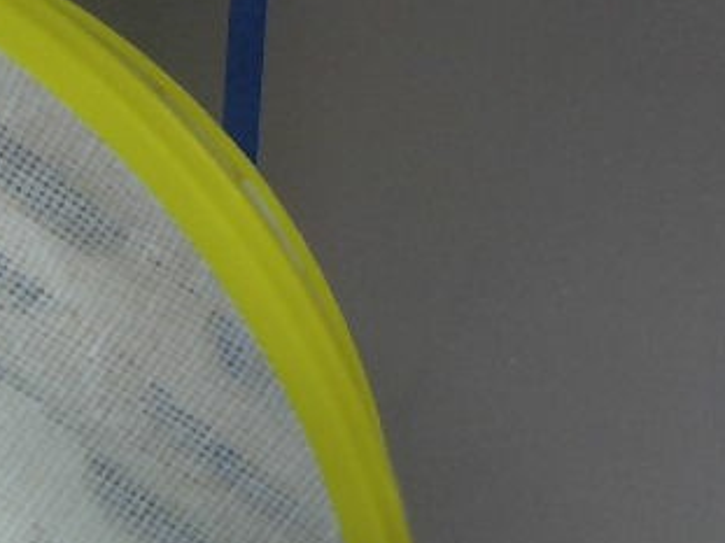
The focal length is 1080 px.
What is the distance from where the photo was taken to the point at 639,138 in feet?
0.98

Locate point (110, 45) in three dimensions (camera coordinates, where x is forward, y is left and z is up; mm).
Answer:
(131, 31, 28)

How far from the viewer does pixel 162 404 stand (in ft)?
0.50

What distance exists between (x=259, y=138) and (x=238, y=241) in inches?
6.98

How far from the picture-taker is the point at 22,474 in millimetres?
155

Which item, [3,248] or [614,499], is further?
[614,499]

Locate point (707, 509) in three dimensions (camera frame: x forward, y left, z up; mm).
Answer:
(312, -98, -68)

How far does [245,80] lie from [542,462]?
0.14 meters

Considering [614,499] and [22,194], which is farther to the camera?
[614,499]

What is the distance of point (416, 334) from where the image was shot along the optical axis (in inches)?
11.80

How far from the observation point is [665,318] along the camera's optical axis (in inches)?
12.01

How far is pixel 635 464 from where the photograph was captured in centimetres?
30.9

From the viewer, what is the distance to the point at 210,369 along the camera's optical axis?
151mm

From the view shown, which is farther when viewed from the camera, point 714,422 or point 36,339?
point 714,422

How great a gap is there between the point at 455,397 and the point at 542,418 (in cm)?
2.5

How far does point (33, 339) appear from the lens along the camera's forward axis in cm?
15.2

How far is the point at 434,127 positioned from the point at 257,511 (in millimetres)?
162

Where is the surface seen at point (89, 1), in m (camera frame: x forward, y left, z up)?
(0.286, 0.073, 0.073)

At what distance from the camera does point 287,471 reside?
154 millimetres

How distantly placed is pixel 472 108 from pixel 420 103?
14mm
